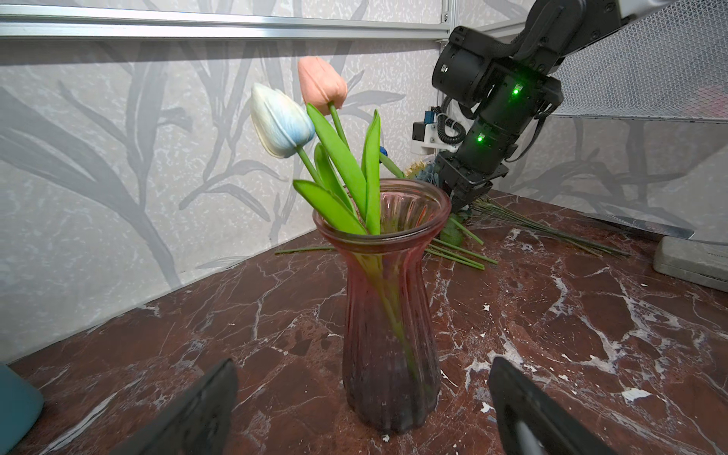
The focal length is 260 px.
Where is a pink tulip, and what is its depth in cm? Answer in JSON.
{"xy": [324, 89], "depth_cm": 18.4}
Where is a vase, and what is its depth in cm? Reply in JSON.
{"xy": [390, 365], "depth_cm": 21.6}
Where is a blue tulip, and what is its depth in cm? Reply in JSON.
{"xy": [281, 122], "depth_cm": 15.7}
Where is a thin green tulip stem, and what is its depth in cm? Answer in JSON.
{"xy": [339, 131], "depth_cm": 20.0}
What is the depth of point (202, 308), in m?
0.43
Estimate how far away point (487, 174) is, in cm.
34.5
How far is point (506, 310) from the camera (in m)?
0.37
